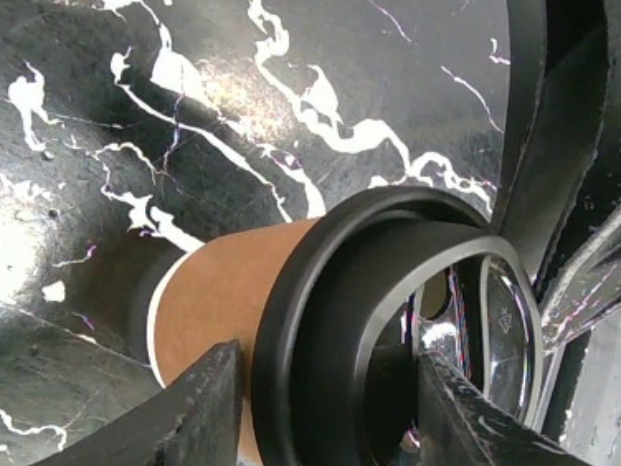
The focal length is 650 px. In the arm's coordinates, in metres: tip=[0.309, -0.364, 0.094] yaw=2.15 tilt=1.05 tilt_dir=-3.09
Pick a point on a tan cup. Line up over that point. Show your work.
Tan cup: pixel (212, 301)
Spot straight below the gripper: (332, 365)
Offset right in the picture ≈ -0.012 m
Offset up in the picture ≈ 0.014 m
Picture right, in the arm's axes = (cos(yaw), sin(yaw)) = (cos(2.15), sin(2.15)) = (-0.547, 0.837)
Picture up, in the arm's axes = (-sin(yaw), cos(yaw)) = (-0.837, -0.547)
Move = offset right * picture right + offset up * picture up = -0.012 * (-0.547, 0.837) + 0.014 * (-0.837, -0.547) = (-0.005, -0.018) m
New position = tip + move = (0.309, -0.364) + (-0.005, -0.018) = (0.304, -0.382) m
Distance to move = sqrt((-0.005)^2 + (-0.018)^2) = 0.019 m
Lined up already (within 0.02 m)? 0.019 < 0.02, so yes
